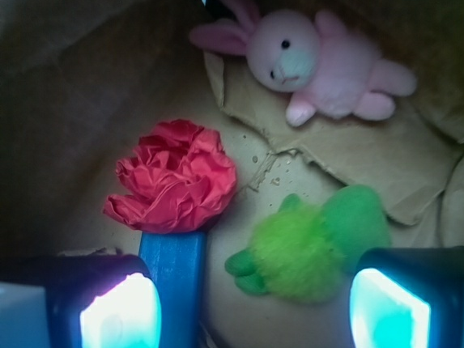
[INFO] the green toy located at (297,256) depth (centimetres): 11
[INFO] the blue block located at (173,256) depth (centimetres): 12
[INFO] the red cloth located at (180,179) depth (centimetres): 10
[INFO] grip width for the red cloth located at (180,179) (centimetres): 5
